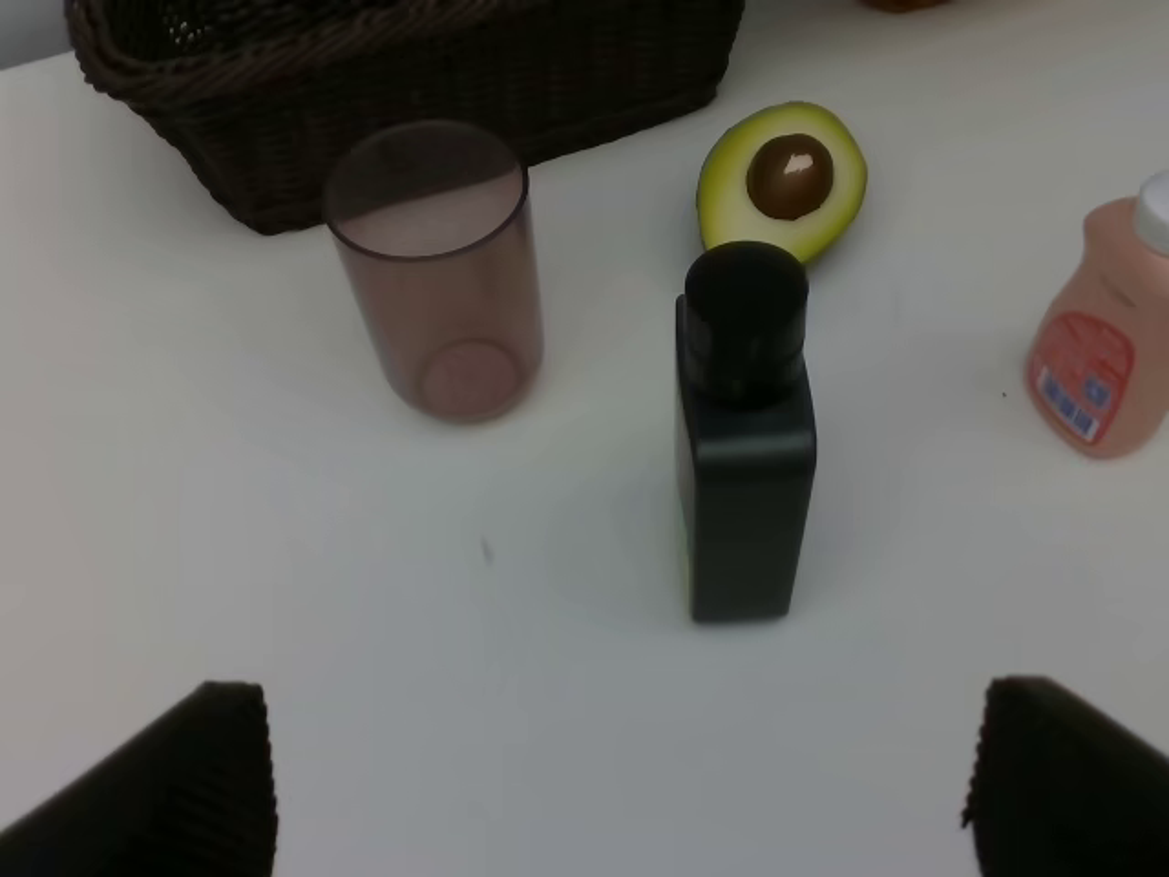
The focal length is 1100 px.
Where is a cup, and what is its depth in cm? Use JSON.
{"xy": [435, 273], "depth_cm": 34.7}
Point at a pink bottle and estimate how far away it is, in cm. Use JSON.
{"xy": [1105, 337], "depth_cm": 37.7}
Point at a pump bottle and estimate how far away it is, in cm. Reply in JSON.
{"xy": [744, 441], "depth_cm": 29.4}
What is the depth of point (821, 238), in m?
0.456
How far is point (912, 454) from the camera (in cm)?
42.2
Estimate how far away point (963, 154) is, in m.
0.525
